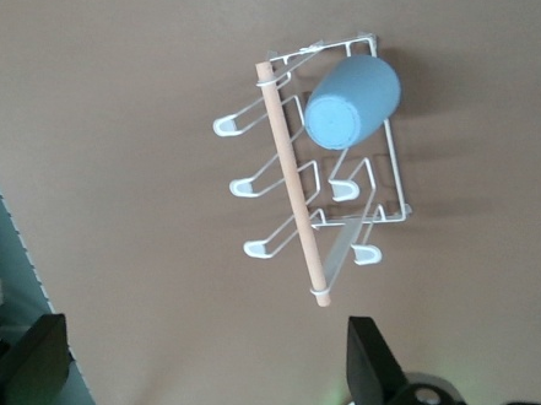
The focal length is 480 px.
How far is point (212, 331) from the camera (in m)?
0.81
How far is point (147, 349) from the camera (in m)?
0.90
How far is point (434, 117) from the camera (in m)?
0.54
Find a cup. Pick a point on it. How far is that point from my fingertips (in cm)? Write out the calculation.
Where the fingertips would meet: at (207, 344), depth: about 16.4 cm
Cup: at (352, 102), depth: about 40.8 cm
Ahead = object depth - fingertip depth = 40.8 - 16.4 = 24.4 cm
Right of the fingertips: about 11.0 cm
Down from the fingertips: about -11.6 cm
Straight-line distance = sqrt(ahead^2 + right^2 + down^2) = sqrt(24.4^2 + 11.0^2 + (-11.6)^2) = 29.2 cm
